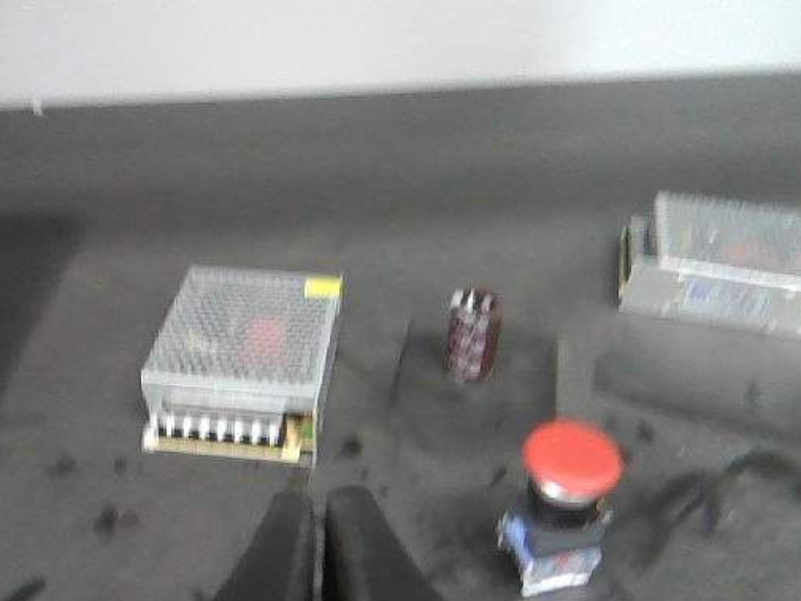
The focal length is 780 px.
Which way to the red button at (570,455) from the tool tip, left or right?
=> The red button at (570,455)? right.
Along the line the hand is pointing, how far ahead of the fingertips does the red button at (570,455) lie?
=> I'd say 0.184 metres.
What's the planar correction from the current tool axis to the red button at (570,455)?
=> The gripper should go 0.106 metres to the right and 0.090 metres down.
